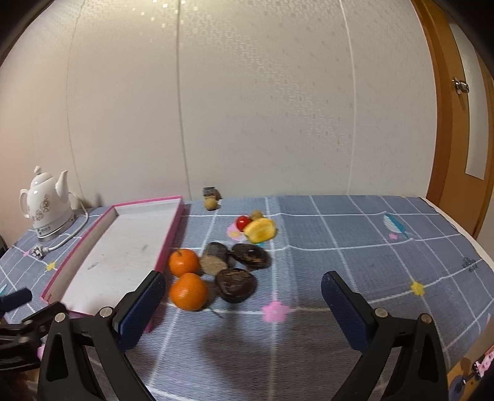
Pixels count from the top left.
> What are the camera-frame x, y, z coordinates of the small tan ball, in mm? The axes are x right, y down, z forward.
(-66, -24, 389)
